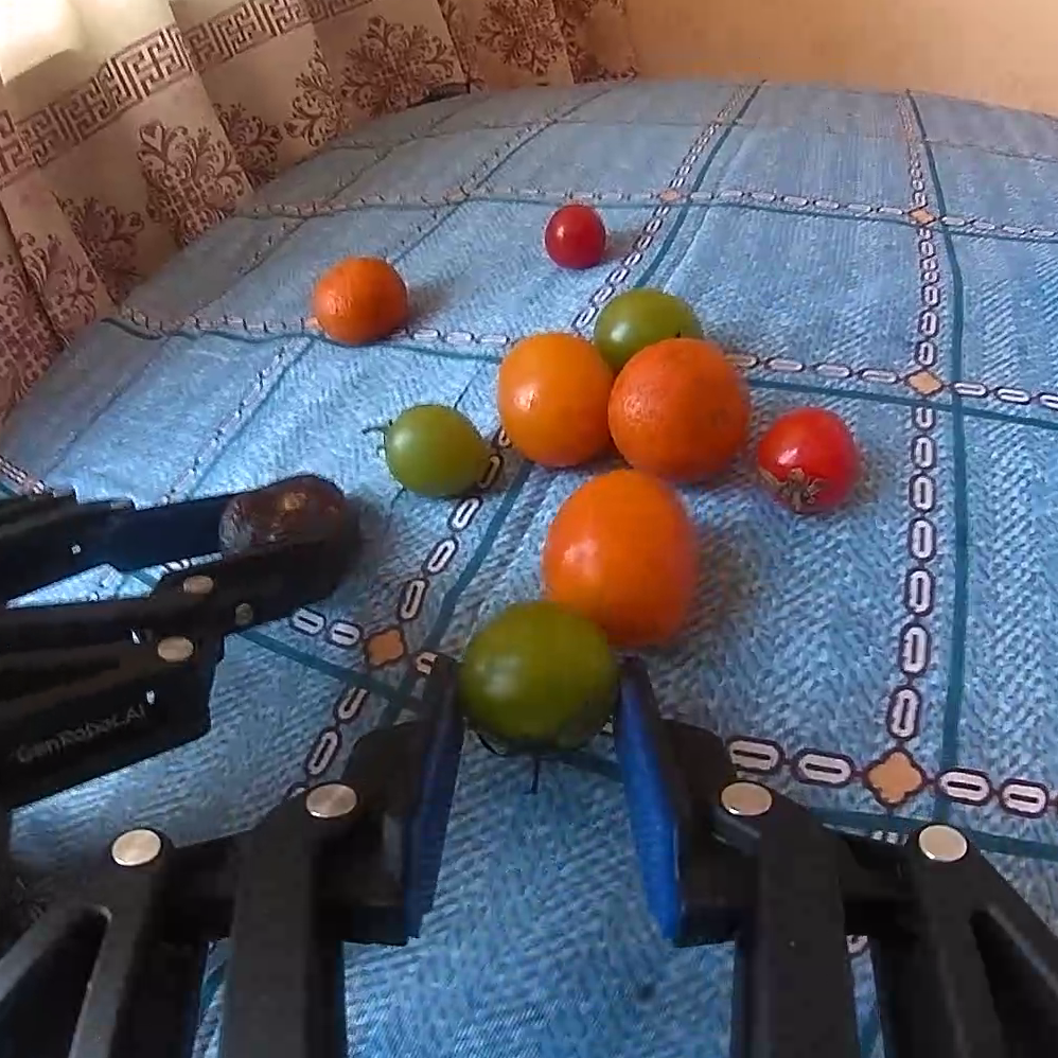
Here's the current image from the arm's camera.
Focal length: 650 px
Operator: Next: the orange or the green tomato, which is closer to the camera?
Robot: green tomato
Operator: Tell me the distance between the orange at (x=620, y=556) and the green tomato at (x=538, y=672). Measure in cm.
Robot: 3.5
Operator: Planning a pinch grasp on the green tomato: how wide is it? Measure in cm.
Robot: 2.9
